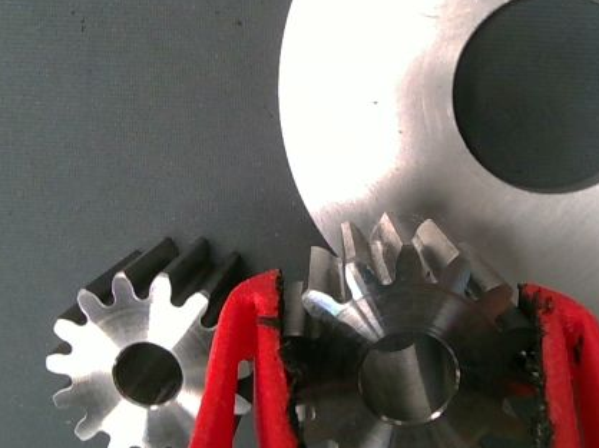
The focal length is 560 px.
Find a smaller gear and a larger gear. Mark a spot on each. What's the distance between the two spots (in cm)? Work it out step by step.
Smaller gear: pixel (141, 369), depth ≈ 13.3 cm
Larger gear: pixel (406, 375), depth ≈ 8.6 cm
Difference across the image ≈ 6.0 cm
Depth difference = 13.3 − 8.6 = 4.7 cm
Distance = √(difference across the image² + depth difference²) = √(6.0² + 4.7²) = 7.6 cm
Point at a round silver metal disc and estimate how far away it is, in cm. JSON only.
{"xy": [376, 99], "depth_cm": 13.9}
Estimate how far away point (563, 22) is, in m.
0.141
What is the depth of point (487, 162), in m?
0.147
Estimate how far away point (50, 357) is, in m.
0.129
